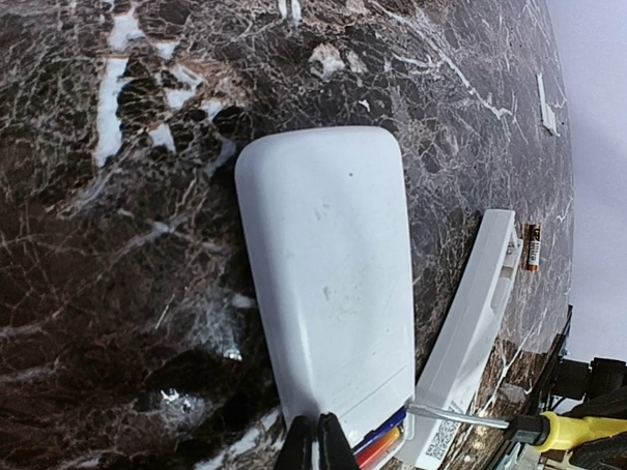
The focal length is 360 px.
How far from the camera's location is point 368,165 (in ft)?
0.317

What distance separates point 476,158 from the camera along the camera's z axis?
0.631 ft

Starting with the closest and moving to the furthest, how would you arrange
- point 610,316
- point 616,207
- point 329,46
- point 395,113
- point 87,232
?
point 87,232, point 329,46, point 395,113, point 616,207, point 610,316

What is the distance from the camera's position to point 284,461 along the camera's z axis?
0.218ft

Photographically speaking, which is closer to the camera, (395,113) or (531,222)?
(395,113)

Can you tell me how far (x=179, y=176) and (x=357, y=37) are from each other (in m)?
0.087

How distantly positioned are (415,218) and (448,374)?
0.074 metres

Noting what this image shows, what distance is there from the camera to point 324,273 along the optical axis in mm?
88

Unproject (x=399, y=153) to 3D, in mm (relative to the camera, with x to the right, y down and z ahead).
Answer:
(27, -25, 106)

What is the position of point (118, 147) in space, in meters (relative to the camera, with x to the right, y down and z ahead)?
(-0.044, -0.020, 0.070)

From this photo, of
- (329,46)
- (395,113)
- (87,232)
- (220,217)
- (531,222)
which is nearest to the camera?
(87,232)

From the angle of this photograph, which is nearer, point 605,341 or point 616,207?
point 616,207

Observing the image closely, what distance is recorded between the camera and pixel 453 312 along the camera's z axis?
16.9cm

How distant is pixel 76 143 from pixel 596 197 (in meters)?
0.732

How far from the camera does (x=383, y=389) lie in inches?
4.34

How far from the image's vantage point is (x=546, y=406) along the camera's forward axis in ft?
1.434

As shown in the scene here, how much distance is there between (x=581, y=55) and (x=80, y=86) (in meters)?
0.763

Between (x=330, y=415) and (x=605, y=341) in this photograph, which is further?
(x=605, y=341)

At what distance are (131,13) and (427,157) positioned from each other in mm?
131

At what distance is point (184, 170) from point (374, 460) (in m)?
0.127

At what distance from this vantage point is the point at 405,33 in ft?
0.463

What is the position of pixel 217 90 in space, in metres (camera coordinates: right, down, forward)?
(-0.025, -0.038, 0.086)

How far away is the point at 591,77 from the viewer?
0.474 metres
